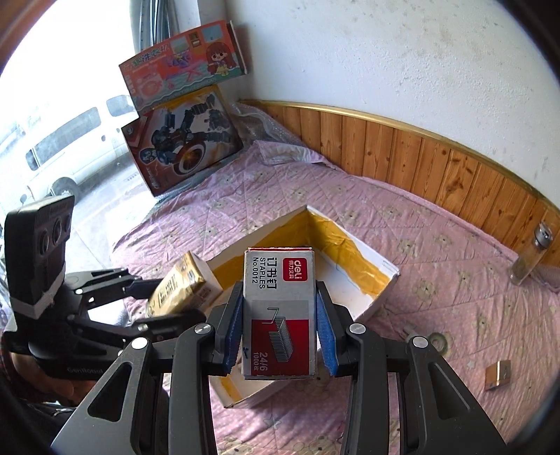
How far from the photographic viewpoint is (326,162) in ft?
2.511

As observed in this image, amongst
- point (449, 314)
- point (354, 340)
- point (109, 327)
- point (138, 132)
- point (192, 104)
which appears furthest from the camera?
point (192, 104)

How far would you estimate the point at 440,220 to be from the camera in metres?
0.516

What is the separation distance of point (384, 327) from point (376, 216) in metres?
0.319

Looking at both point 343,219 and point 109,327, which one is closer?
point 109,327

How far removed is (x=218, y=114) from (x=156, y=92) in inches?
11.80

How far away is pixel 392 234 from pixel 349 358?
51.7 cm

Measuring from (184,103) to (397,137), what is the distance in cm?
79.9

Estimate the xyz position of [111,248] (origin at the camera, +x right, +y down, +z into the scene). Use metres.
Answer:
(-0.566, 0.056, 0.575)

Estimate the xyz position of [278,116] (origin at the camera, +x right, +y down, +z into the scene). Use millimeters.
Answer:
(5, -489, 822)

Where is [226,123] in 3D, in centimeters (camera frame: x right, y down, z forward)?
(-22.0, -46.9, 83.0)

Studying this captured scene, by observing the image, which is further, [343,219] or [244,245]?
[343,219]

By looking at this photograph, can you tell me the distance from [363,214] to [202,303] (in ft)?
1.735

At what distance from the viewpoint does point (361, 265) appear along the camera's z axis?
0.368m

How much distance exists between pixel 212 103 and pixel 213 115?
59 millimetres

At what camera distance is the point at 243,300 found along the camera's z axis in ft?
0.344

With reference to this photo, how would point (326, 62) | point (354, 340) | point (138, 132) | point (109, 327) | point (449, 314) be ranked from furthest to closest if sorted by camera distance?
1. point (138, 132)
2. point (326, 62)
3. point (449, 314)
4. point (109, 327)
5. point (354, 340)

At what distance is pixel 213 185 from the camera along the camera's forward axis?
2.427 feet

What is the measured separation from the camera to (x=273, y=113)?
83.1cm

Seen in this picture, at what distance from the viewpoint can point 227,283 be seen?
41.3 centimetres

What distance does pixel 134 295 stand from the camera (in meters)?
0.160

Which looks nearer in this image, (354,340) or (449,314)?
(354,340)

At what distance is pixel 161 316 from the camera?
4.98 inches
